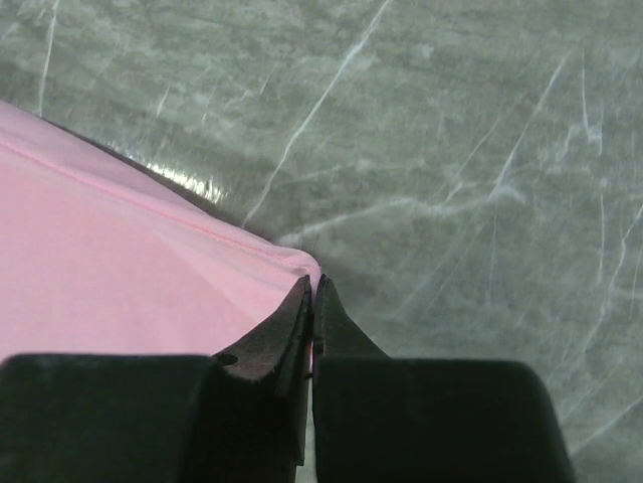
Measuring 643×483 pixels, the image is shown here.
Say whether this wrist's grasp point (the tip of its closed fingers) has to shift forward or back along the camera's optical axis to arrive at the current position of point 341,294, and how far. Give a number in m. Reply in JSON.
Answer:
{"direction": "forward", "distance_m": 0.086}

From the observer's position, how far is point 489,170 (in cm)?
24.3

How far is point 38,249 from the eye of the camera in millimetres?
214

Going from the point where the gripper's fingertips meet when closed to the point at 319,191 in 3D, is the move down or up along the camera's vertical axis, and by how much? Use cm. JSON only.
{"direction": "up", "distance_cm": 4.7}

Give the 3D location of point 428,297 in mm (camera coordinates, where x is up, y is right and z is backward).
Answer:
(-35, 60, -240)

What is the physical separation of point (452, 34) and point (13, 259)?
0.935 ft

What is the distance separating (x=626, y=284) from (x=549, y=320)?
58 millimetres

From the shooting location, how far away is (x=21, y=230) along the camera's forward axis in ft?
0.700

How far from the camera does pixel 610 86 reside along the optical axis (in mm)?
250

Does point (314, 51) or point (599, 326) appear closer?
point (314, 51)

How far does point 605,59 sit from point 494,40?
0.075 meters

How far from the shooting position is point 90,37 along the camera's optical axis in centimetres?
21.9

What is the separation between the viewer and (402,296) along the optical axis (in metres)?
0.239

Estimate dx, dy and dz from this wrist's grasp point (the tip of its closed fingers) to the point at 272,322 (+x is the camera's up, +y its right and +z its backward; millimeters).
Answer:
(-2, -9, 50)

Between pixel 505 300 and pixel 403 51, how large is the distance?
0.540ft

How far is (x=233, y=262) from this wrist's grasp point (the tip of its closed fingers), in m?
0.077

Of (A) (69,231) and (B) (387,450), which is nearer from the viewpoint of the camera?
(B) (387,450)

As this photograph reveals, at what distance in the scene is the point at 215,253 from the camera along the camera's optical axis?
0.692ft

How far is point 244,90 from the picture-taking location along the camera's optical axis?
227 mm

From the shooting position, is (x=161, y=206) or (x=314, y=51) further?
(x=314, y=51)

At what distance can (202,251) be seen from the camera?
0.211 metres

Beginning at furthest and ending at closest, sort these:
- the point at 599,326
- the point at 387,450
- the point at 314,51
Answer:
the point at 599,326 > the point at 314,51 > the point at 387,450

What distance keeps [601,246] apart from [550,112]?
0.301ft

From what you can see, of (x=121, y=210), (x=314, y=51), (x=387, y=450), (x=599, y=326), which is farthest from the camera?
(x=599, y=326)

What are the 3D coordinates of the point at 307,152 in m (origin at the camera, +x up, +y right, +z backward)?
(0.051, -0.012, -0.232)

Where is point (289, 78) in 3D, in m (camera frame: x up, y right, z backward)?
(0.094, -0.023, -0.230)

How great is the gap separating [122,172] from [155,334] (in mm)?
91
